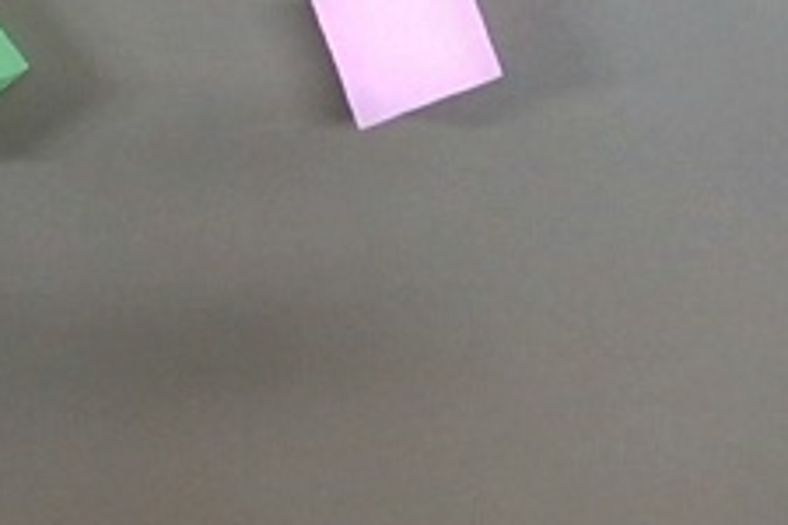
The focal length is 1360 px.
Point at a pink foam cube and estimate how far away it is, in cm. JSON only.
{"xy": [404, 22], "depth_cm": 55.1}
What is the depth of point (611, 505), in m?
0.646
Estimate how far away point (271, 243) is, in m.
0.630
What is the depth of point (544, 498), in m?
0.647
